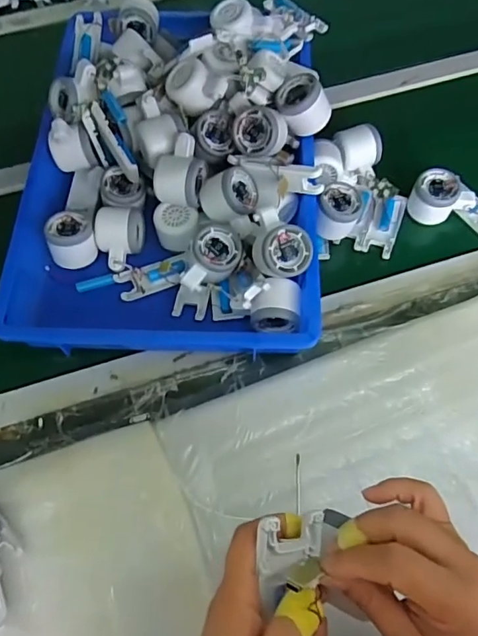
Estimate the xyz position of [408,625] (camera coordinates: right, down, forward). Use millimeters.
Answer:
(92, 166, 266)

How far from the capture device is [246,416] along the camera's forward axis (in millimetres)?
568

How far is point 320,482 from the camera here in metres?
0.541

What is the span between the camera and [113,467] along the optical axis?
54.7 centimetres

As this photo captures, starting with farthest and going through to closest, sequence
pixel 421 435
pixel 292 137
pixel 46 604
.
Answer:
1. pixel 292 137
2. pixel 421 435
3. pixel 46 604

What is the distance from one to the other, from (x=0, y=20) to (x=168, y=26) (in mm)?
342

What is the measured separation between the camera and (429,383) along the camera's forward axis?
0.570 meters

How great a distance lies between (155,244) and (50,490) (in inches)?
12.87

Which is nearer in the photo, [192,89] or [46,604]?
[46,604]

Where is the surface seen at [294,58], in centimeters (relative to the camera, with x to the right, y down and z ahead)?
(8.1, -37.8, 72.6)

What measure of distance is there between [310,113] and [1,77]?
2.891 feet

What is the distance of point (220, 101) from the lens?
0.647 m

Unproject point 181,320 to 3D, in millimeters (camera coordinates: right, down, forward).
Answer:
(-71, 3, 616)

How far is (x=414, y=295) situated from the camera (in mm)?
632

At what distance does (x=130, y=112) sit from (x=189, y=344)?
31.1 cm

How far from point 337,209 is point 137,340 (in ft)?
0.987

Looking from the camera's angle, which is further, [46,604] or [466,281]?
[466,281]

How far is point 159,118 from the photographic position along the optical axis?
2.048 ft

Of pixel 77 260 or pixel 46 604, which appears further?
pixel 77 260

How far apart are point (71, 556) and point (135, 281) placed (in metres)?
0.318

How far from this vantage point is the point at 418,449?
0.541 metres

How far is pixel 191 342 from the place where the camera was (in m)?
0.608

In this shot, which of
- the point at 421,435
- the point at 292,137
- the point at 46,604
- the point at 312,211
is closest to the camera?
the point at 46,604
